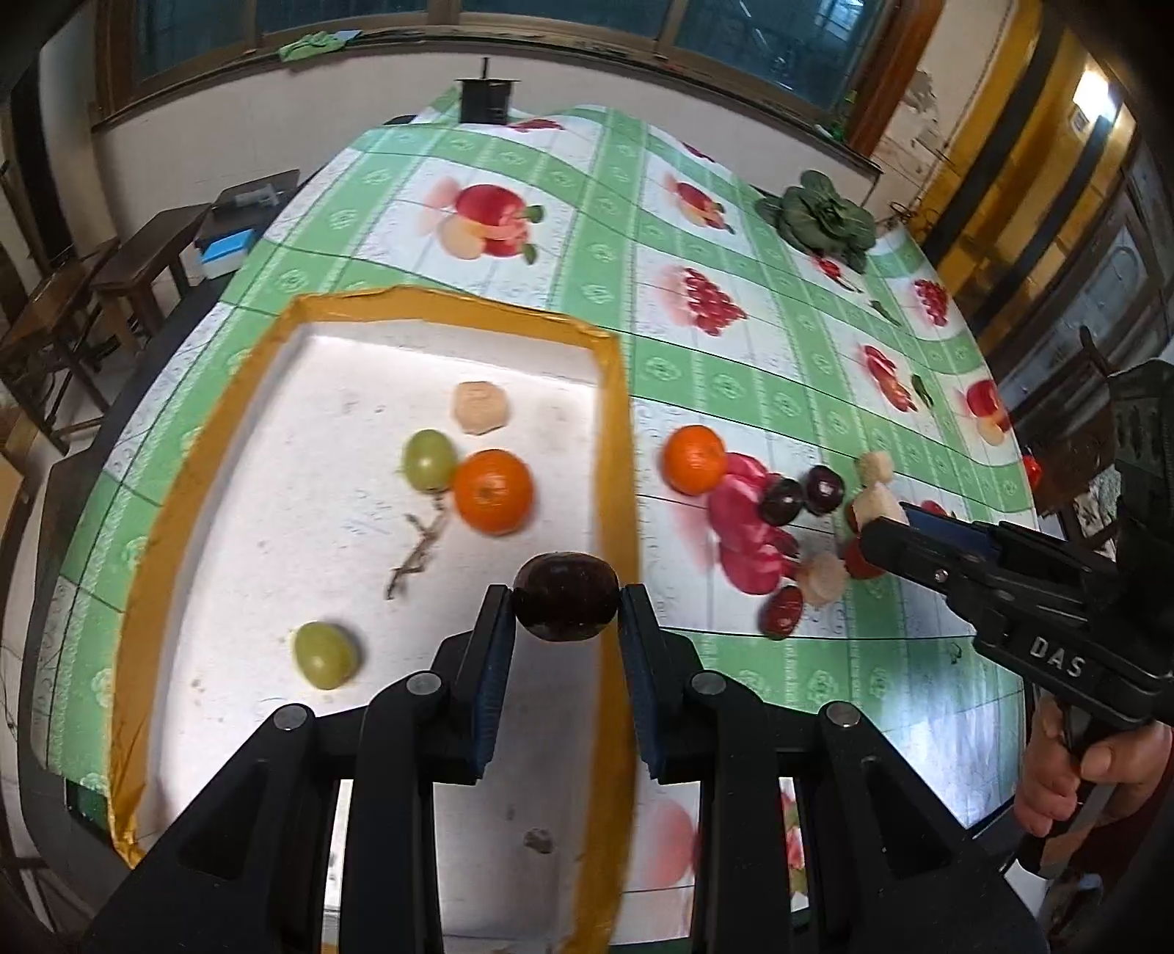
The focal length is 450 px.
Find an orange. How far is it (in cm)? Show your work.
Pixel: (491, 481)
Opposite edges: (483, 451), (504, 533)
Apparent size = √((504 − 483)² + (533 − 451)²) = 85 px
Real size ≈ 3.5 cm
Distance from the camera = focal length × real size / apparent size = 450 × 3.5 / 85 = 18.5 cm
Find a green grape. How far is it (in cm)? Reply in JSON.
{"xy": [323, 650], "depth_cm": 14.2}
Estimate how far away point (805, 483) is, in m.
0.248
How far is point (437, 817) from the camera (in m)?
0.134
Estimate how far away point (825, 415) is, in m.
0.301
